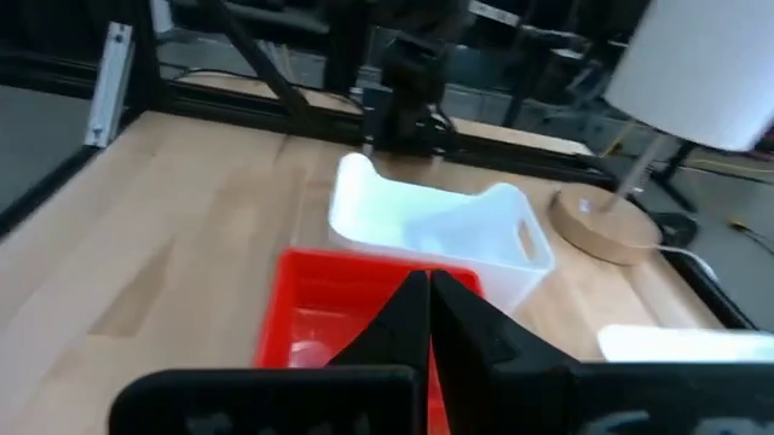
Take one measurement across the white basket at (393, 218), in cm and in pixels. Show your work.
Real size ≈ 21.0 cm
Edges: (336, 178), (553, 267)
Size in the image = √((553 − 336)² + (267 − 178)²) = 235 px
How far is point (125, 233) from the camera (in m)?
0.356
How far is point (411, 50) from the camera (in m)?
0.514
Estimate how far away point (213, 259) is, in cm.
35.7
